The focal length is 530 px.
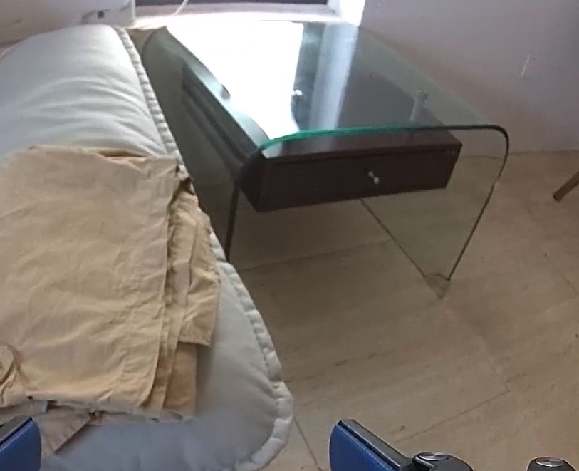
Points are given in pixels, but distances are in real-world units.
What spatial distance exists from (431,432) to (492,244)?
0.667 meters

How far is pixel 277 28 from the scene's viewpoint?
3.694 feet

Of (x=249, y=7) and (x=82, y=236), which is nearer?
(x=82, y=236)

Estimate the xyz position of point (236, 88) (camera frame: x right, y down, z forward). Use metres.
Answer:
(-0.082, -0.244, 0.858)

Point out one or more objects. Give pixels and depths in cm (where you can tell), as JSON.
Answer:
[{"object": "folded tan garment", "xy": [66, 284], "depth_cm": 40.7}, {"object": "glass table", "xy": [359, 93]}]

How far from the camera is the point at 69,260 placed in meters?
0.426

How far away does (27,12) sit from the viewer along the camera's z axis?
2.747ft

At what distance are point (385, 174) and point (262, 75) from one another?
27.3cm

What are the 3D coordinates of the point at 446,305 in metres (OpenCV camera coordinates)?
(0.372, 0.153, 1.210)

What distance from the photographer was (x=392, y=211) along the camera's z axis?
4.340 ft

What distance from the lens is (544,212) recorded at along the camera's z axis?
1.632 metres

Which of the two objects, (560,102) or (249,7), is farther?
(560,102)

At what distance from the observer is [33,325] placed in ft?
1.235

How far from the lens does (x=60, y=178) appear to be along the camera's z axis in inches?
19.30

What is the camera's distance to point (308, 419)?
0.911 m

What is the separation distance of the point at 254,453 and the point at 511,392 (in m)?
0.841

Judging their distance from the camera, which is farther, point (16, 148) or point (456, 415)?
point (456, 415)

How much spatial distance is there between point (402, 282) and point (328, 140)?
21.02 inches
